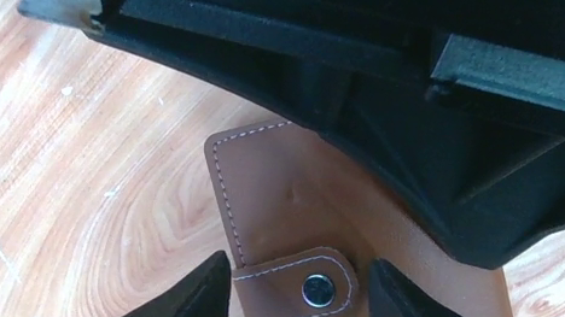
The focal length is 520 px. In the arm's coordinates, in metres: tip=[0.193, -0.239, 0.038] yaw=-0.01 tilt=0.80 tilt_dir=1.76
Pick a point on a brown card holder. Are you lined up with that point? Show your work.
Brown card holder: at (315, 221)
Going straight down, the gripper lands at: (301, 265)
Error right in the picture ≈ 0.004 m
Error up in the picture ≈ 0.013 m
Picture right, in the arm's axes = (cos(yaw), sin(yaw)) = (cos(-0.01), sin(-0.01)) = (1.000, -0.010)
Picture up, in the arm's axes = (-sin(yaw), cos(yaw)) = (0.010, 1.000)
Move = error right × picture right + error up × picture up = 0.004 × (1.000, -0.010) + 0.013 × (0.010, 1.000) = (0.004, 0.013) m
Goal = tip + move = (0.193, -0.239) + (0.004, 0.013) = (0.197, -0.226) m
Length of the move = √(0.004² + 0.013²) = 0.014 m
Lined up (within 0.02 m)? 0.014 < 0.02, so yes
